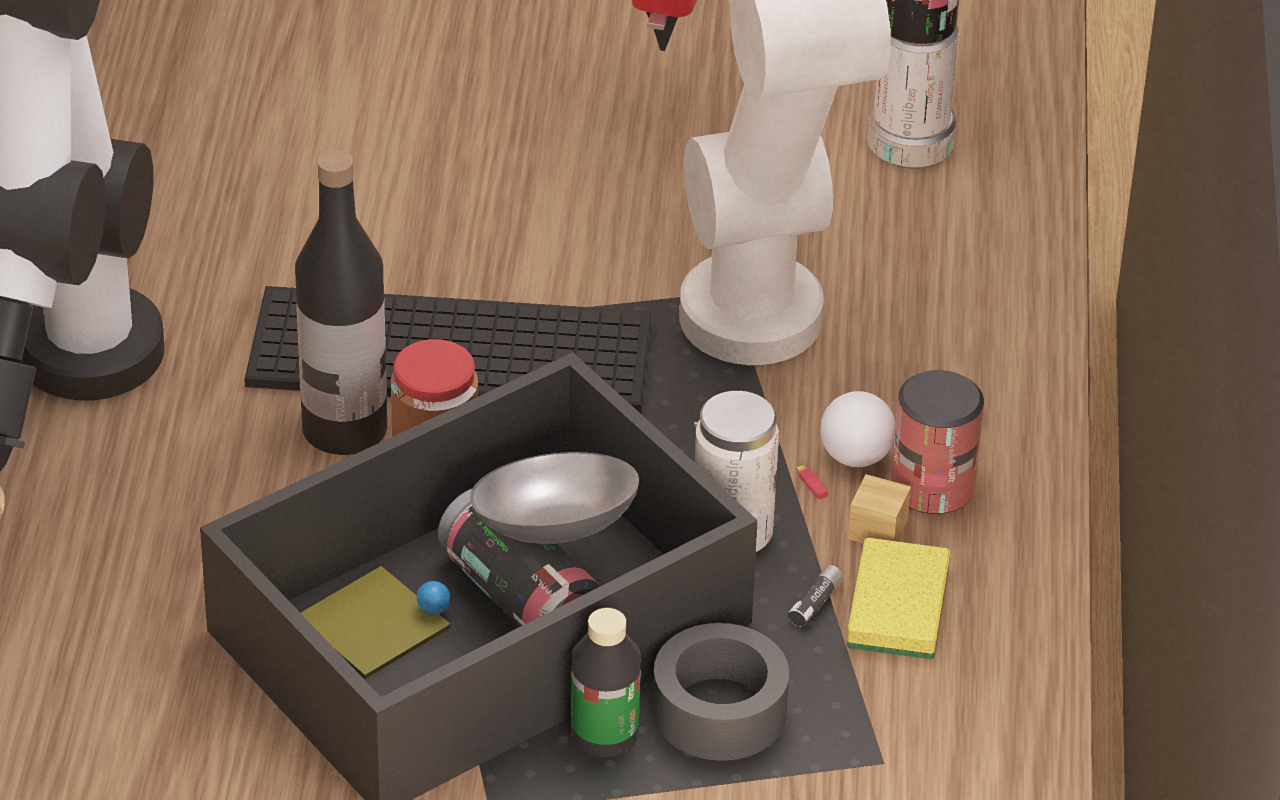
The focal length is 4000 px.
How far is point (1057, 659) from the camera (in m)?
3.371
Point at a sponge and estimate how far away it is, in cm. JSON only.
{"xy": [898, 598], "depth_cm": 338.6}
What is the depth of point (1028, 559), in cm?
346.1
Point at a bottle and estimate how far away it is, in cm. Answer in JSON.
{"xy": [341, 321], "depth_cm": 343.8}
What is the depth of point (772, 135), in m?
3.427
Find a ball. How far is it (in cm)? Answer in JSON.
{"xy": [433, 598], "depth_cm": 336.3}
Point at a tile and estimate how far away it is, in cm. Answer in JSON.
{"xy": [374, 622], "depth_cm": 337.3}
